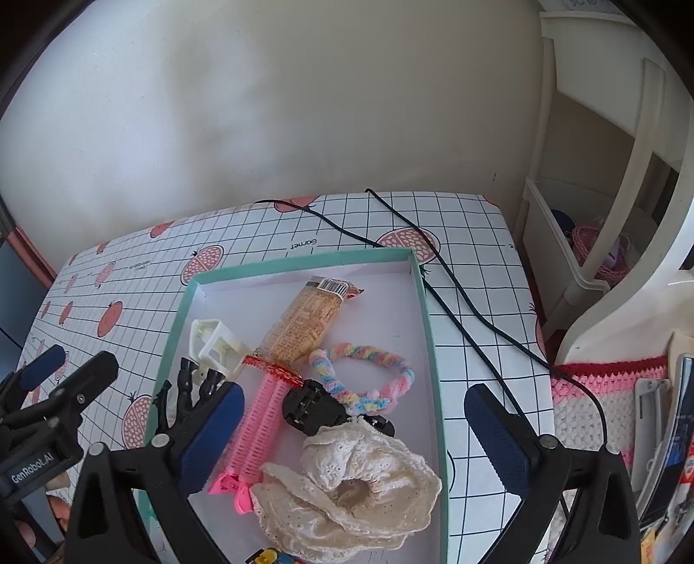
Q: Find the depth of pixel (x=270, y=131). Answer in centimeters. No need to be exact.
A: Depth: 34 centimeters.
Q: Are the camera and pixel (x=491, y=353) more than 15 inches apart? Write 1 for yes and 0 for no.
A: 0
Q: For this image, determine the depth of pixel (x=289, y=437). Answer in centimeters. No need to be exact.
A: About 18 centimeters from the camera.
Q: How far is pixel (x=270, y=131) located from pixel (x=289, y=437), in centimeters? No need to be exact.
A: Approximately 41 centimeters.
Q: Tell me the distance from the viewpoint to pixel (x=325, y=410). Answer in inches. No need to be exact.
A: I'd say 6 inches.
